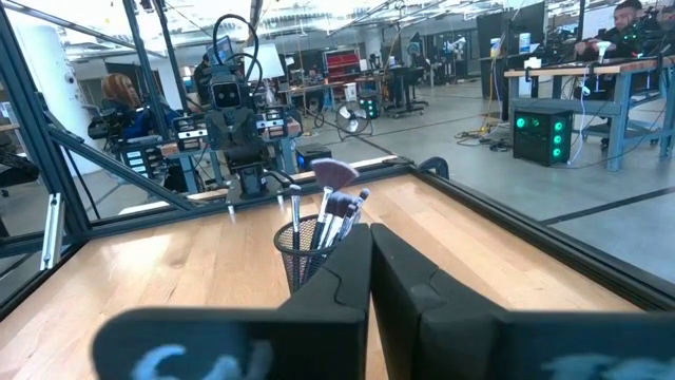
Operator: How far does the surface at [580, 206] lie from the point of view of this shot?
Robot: 2.39 meters
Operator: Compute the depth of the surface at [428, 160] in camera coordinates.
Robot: 0.79 meters
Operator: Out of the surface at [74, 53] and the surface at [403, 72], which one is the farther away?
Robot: The surface at [403, 72]
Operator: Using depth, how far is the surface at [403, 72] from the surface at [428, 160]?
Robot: 4.58 meters
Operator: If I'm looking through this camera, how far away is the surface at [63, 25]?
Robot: 3.75 meters
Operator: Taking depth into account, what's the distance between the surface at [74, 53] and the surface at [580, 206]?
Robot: 5.33 meters
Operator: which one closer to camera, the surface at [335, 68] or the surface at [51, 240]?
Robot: The surface at [51, 240]
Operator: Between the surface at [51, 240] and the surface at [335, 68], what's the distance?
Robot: 4.56 meters
